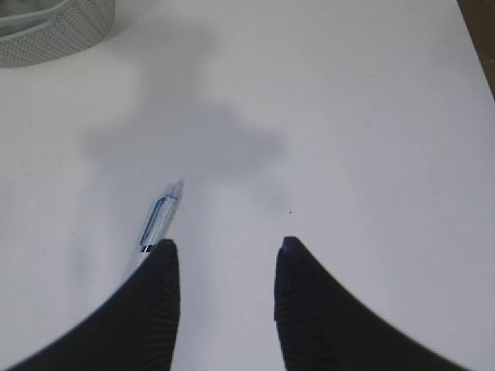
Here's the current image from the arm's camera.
- Would you say the basket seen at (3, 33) is left or right of the gripper?
- left
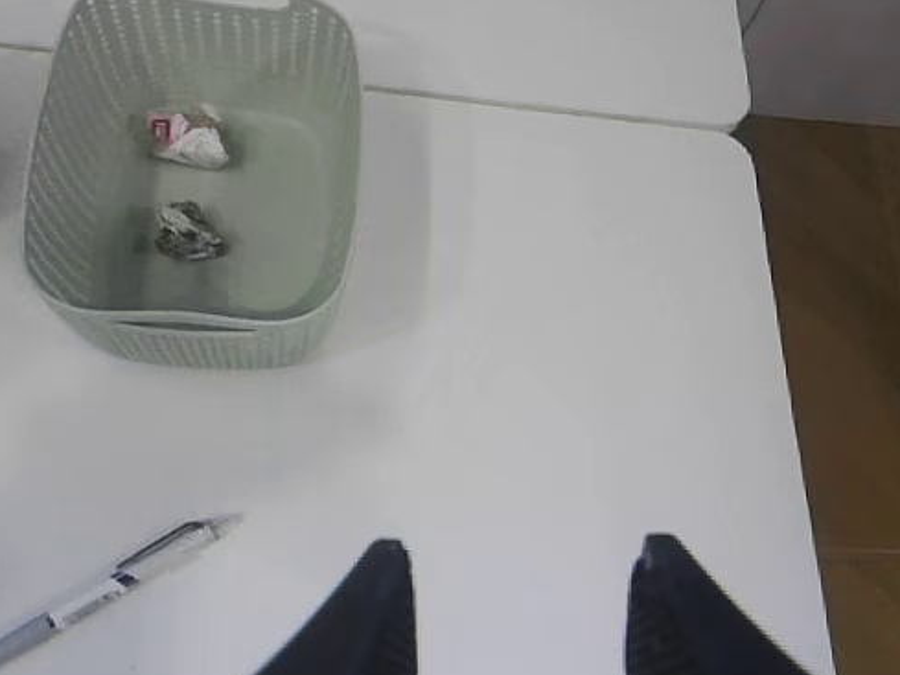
- Would you say the pen is left or right of the gripper?
- left
